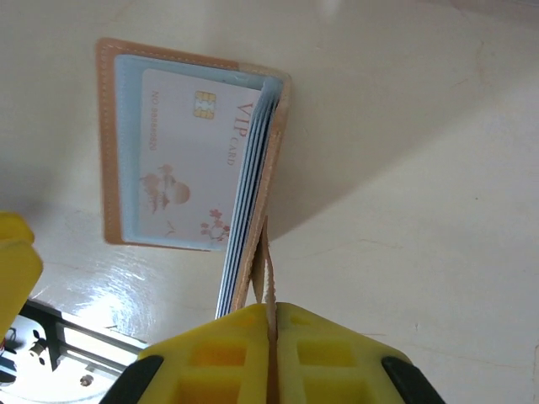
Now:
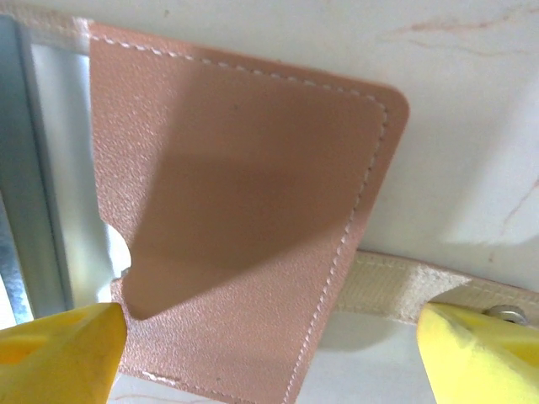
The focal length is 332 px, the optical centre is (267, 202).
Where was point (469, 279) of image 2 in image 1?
out of view
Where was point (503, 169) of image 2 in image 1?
out of view
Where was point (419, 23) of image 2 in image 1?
out of view
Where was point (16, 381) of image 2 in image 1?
on the gripper
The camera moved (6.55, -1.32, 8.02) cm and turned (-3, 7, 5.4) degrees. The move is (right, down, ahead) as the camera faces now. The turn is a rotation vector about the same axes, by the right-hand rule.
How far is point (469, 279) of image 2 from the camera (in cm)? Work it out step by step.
Same point in image 1: out of view, so can't triangulate
Depth by eye ≈ 8.6 cm
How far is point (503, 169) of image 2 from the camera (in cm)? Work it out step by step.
Same point in image 1: out of view, so can't triangulate
Depth by eye ≈ 7.2 cm
